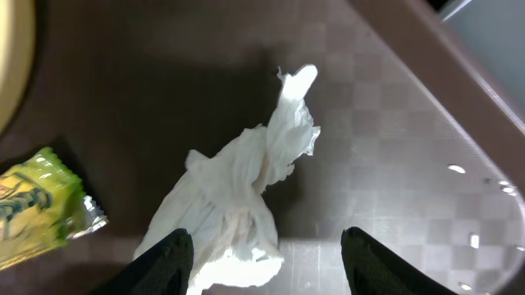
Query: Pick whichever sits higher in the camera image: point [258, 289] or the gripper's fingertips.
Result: The gripper's fingertips.
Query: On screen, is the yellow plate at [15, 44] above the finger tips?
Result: Yes.
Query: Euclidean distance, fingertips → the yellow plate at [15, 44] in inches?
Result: 5.1 inches.
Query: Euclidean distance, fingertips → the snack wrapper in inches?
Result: 4.0 inches.
